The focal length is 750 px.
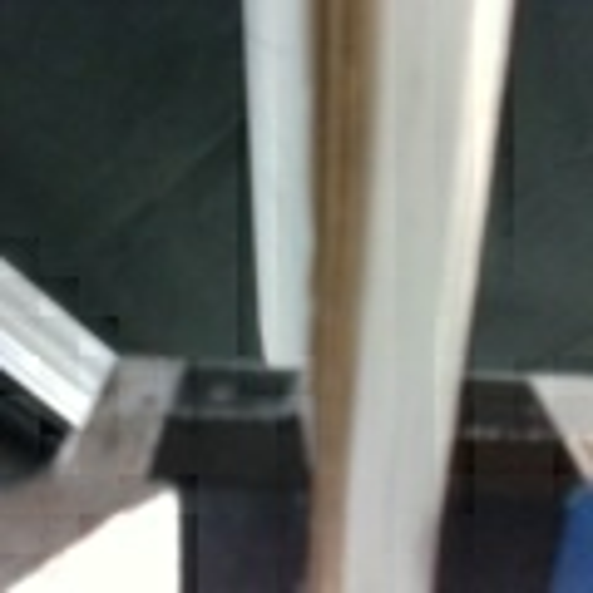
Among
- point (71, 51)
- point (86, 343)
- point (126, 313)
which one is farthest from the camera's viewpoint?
point (126, 313)

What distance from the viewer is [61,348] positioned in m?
0.491

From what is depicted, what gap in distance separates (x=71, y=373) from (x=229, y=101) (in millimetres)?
243

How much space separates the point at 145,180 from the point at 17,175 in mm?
109

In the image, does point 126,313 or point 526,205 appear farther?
point 126,313

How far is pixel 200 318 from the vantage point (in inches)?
27.79

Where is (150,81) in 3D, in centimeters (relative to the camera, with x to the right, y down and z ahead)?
(-13.1, -18.4, 58.1)

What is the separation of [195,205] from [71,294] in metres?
0.160

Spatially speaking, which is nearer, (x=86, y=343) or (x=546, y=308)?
(x=86, y=343)

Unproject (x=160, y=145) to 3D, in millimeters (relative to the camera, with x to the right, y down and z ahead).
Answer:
(-130, -141, 609)

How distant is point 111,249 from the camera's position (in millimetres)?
671

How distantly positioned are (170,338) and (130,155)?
0.186m

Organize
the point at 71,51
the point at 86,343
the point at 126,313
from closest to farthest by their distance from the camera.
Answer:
the point at 86,343 → the point at 71,51 → the point at 126,313

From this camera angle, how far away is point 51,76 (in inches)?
23.10

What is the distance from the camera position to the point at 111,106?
595 mm

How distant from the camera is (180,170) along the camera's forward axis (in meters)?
0.620

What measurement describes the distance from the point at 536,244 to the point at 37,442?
48.5 cm

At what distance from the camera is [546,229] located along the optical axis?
604 millimetres

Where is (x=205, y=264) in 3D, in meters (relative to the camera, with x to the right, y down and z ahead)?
(-0.104, -0.050, 0.671)

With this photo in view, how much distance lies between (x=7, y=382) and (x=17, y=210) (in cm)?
15.3

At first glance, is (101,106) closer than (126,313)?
Yes

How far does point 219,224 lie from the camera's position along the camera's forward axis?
64.7cm

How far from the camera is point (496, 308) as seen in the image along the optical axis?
25.31 inches
